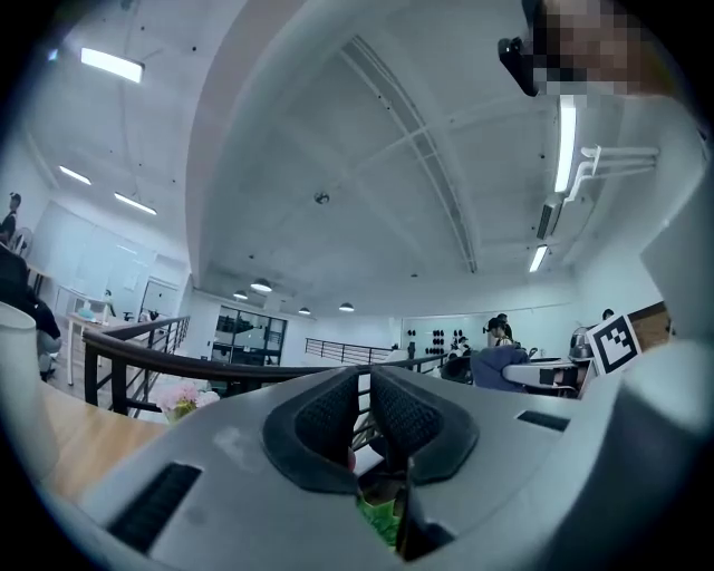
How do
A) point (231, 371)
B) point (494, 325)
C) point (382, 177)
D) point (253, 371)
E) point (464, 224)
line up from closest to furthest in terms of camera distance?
1. point (231, 371)
2. point (253, 371)
3. point (494, 325)
4. point (382, 177)
5. point (464, 224)

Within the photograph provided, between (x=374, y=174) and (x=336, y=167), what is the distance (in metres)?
0.57

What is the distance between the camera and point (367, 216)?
3153 millimetres

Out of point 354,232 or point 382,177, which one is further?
point 354,232

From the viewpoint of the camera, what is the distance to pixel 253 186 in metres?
2.43

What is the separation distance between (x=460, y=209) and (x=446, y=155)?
1.03 metres

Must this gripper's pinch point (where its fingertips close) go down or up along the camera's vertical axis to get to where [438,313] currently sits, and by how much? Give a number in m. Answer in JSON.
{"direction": "down", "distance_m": 0.850}

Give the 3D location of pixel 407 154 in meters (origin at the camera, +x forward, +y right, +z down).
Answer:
(1.886, 0.650, -1.752)

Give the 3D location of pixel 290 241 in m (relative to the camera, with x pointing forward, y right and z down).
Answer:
(3.988, -1.717, -1.091)

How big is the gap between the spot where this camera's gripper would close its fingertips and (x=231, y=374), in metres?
0.83

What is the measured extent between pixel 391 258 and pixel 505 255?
10.112 feet

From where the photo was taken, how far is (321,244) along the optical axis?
4107mm

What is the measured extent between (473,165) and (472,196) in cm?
60.1

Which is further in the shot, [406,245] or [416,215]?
[406,245]

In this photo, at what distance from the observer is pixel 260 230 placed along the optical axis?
3.57m

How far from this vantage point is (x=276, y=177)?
7.575 feet

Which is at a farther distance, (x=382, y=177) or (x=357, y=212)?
(x=357, y=212)

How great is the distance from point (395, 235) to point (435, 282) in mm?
2517

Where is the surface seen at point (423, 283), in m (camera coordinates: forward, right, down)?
(5.399, 2.129, -0.035)

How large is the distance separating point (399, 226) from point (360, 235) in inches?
34.99

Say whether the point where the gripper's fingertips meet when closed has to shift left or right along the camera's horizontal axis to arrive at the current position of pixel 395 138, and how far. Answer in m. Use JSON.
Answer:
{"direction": "right", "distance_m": 0.450}

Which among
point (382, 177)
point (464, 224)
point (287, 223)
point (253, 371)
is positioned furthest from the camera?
point (287, 223)

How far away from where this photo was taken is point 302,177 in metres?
2.35

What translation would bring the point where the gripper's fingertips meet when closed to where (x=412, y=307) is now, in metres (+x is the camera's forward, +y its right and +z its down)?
(5.322, 1.750, 0.691)

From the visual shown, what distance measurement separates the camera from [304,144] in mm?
1821

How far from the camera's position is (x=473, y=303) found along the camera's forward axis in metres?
4.36

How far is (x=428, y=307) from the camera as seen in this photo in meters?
5.15
